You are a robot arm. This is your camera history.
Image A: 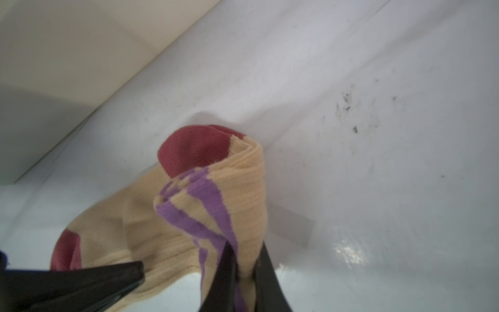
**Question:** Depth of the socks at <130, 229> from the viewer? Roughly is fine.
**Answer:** 13 cm

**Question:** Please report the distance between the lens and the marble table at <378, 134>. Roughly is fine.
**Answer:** 10 cm

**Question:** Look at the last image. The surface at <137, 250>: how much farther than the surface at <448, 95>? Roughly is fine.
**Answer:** 3 cm

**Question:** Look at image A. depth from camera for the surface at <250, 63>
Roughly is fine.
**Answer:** 12 cm

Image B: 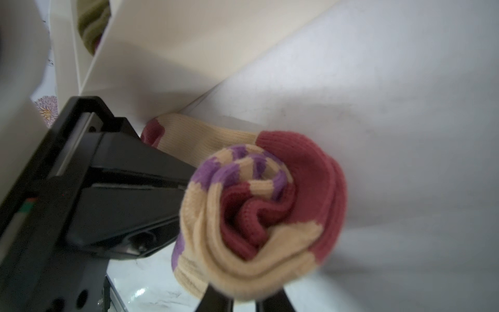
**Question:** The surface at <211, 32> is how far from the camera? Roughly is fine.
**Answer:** 8 cm

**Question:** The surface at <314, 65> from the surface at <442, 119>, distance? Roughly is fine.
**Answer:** 5 cm

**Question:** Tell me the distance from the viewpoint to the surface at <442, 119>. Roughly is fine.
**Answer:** 6 cm

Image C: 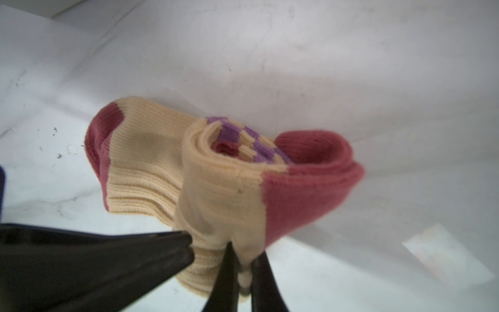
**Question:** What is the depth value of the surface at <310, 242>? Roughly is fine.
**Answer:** 10 cm

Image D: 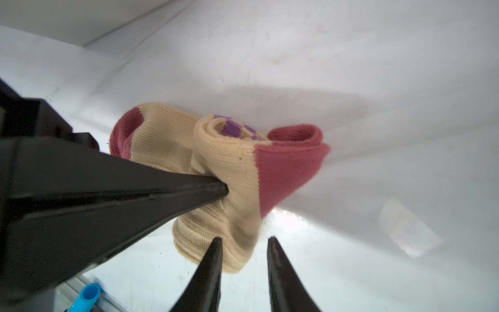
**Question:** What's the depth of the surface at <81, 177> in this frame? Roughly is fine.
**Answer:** 6 cm

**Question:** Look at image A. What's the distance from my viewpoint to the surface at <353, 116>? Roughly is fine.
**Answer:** 11 cm

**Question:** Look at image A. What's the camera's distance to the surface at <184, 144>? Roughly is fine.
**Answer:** 12 cm

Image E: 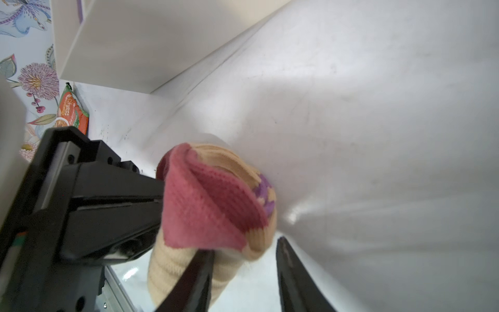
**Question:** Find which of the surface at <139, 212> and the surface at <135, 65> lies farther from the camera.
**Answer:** the surface at <135, 65>

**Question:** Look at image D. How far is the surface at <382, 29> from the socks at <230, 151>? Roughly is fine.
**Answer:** 9 cm

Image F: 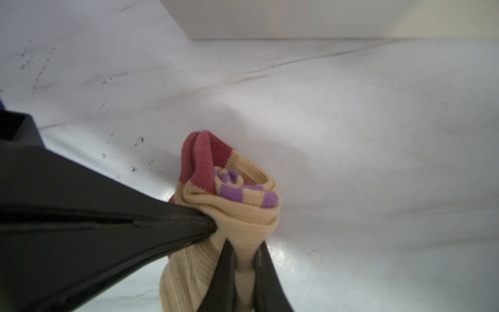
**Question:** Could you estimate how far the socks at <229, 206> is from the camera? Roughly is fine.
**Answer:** 8 cm

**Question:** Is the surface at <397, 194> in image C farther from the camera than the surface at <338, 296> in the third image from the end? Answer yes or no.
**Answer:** no

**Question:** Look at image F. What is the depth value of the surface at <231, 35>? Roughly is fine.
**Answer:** 13 cm

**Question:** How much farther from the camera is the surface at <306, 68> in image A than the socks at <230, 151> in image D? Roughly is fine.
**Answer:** 3 cm

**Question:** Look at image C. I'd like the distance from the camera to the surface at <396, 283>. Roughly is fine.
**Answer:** 9 cm

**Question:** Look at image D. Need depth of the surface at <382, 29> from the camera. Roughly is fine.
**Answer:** 9 cm

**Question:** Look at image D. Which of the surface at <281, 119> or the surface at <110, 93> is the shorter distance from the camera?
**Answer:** the surface at <281, 119>

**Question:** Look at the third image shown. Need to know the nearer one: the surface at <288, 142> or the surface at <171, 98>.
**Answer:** the surface at <288, 142>

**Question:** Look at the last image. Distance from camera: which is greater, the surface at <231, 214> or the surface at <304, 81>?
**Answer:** the surface at <304, 81>

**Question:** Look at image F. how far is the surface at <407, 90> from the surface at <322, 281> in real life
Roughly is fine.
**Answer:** 13 cm

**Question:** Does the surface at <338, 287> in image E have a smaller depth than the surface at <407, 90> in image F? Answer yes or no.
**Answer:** yes

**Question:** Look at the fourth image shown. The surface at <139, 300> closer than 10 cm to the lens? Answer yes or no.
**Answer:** no

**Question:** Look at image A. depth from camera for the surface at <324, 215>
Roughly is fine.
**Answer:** 11 cm

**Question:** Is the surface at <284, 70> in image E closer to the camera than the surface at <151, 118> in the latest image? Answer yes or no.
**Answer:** yes

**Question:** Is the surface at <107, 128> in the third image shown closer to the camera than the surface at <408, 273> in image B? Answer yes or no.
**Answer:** no

